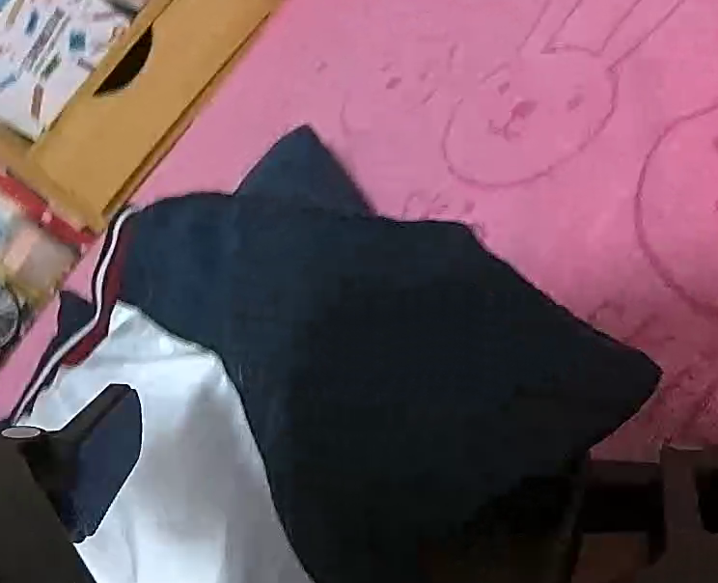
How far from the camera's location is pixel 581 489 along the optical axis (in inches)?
3.50

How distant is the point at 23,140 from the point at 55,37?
0.096 meters

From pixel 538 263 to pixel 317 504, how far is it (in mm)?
87

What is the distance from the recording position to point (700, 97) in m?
0.165

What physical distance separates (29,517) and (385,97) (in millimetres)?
265

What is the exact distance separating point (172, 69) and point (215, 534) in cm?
46.6

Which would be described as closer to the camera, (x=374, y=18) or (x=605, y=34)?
(x=605, y=34)

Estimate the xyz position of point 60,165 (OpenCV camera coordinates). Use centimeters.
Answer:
(-24.1, -10.0, 54.8)

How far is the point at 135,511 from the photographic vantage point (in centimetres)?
18.3

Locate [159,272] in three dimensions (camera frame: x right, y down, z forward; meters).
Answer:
(-0.067, -0.006, 0.239)

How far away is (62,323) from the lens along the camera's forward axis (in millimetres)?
350

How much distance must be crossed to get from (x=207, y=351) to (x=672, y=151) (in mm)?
134

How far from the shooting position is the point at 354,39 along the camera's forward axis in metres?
0.384

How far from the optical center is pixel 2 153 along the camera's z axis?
54.4 cm

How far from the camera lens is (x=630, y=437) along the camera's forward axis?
0.129 metres

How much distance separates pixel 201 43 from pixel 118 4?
8.0 cm

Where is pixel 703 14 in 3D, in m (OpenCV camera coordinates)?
(0.100, -0.076, 0.180)

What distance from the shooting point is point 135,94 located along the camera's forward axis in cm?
54.6

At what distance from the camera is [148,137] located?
560 mm
